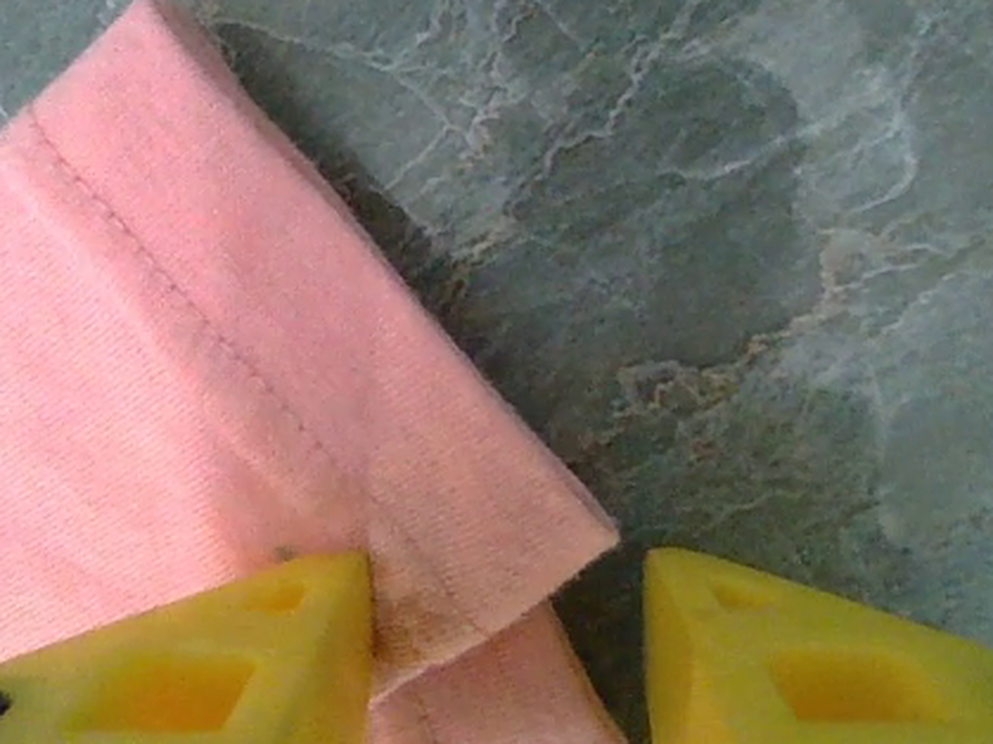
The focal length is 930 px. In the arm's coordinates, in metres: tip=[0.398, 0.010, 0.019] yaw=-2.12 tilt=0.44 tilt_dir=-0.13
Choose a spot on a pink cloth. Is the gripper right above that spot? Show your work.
Pink cloth: pixel (131, 375)
Where the gripper would land: (506, 591)
Offset right in the picture ≈ -0.034 m
Offset up in the picture ≈ 0.023 m
Picture right, in the arm's axes = (cos(yaw), sin(yaw)) = (cos(-2.12), sin(-2.12)) = (-0.522, -0.853)
Picture up, in the arm's axes = (-sin(yaw), cos(yaw)) = (0.853, -0.522)
Move = offset right · picture right + offset up · picture up = -0.034 · (-0.522, -0.853) + 0.023 · (0.853, -0.522) = (0.037, 0.017) m
Goal = tip + move = (0.398, 0.010) + (0.037, 0.017) = (0.435, 0.027) m
Length of the move = √(0.037² + 0.017²) = 0.041 m
Lined up (within 0.02 m)? 0.041 ≥ 0.02, so no
